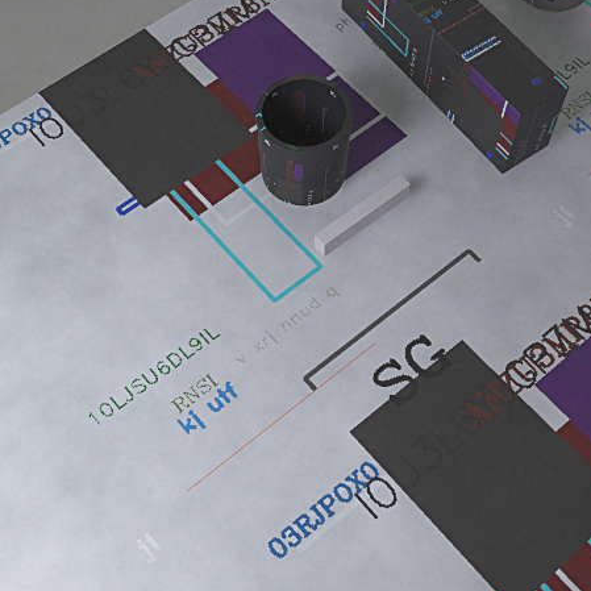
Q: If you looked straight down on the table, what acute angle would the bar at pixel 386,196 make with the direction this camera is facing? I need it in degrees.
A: 51°
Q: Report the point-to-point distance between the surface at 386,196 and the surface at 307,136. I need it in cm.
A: 8.7 centimetres
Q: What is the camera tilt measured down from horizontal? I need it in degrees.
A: 62°
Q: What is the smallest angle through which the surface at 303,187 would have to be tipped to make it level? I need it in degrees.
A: 88°
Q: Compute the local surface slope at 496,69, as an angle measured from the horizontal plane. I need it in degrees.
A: 0°
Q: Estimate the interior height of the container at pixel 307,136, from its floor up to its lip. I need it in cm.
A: 6.7 centimetres
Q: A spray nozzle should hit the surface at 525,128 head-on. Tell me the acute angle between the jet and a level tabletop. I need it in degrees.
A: 0°
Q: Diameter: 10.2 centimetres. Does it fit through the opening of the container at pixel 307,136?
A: No
